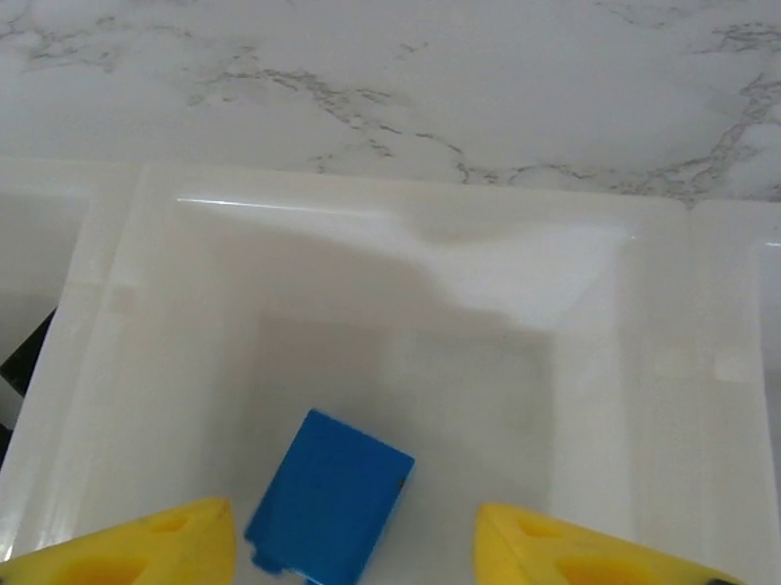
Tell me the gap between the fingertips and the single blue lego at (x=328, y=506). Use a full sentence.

The distance separating the single blue lego at (x=328, y=506) from the fingertips is 0.046 metres.

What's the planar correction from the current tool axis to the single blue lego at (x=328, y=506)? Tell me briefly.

You'd move 0.007 metres to the left and 0.028 metres down.

